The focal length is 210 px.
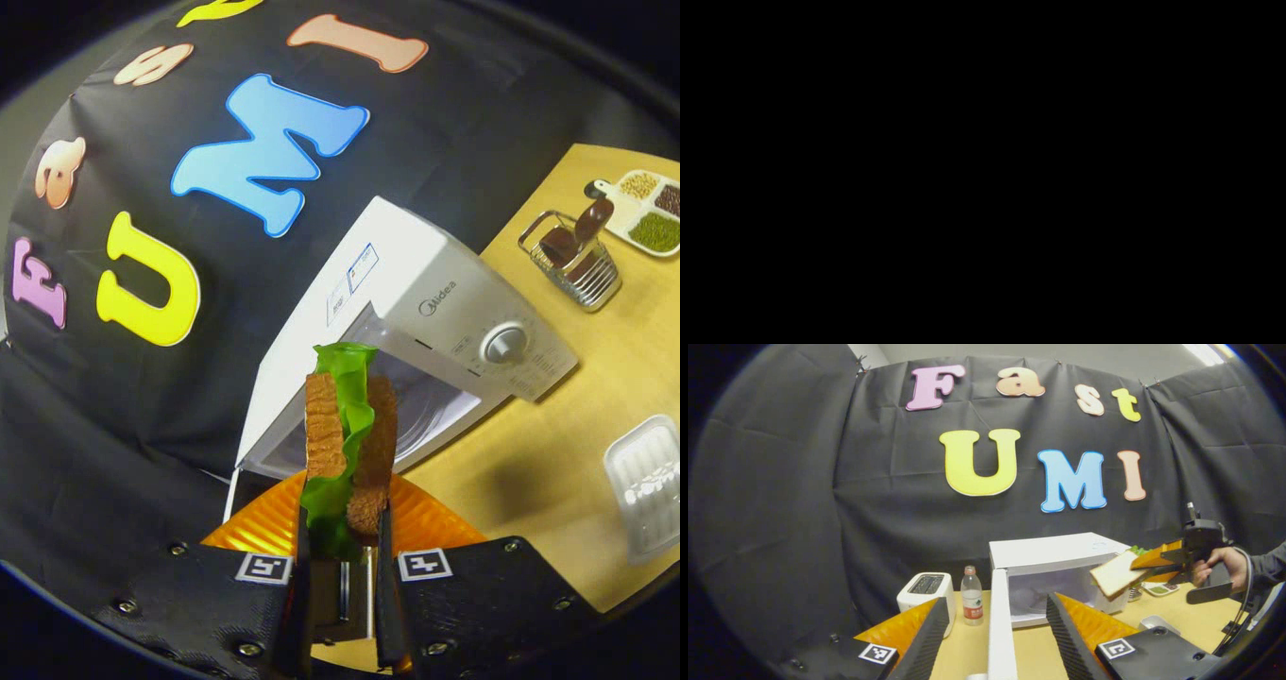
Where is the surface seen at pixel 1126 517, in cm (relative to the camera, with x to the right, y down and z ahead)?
(75.3, 3.4, 93.0)

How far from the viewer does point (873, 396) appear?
2.554 ft

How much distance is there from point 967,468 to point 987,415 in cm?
31.4

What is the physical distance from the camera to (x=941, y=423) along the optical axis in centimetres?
83.3

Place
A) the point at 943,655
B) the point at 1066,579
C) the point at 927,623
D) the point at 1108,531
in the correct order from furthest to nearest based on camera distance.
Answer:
1. the point at 1108,531
2. the point at 1066,579
3. the point at 943,655
4. the point at 927,623

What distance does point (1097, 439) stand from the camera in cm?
90.9

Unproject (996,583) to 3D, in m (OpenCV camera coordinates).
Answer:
(0.020, 0.172, 0.416)

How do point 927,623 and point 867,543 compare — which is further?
point 867,543

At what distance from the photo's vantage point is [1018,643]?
0.48 metres

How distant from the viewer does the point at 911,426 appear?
2.667ft

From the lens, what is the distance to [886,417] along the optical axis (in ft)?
2.60

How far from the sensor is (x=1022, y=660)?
40.4cm

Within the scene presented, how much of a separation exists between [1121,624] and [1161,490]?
1.31 metres

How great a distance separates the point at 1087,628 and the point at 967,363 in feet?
4.08

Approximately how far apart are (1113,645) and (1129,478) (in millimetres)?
1165

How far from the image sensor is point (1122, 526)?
0.93 metres

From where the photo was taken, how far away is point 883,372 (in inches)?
30.42

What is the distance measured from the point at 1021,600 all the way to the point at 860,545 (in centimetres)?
72.2

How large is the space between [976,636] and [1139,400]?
1.75 m

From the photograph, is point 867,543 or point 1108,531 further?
point 1108,531

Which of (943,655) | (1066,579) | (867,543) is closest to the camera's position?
(943,655)

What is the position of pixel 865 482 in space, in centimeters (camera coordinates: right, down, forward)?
(-52.5, -14.1, 77.6)

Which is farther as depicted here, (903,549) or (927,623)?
(903,549)
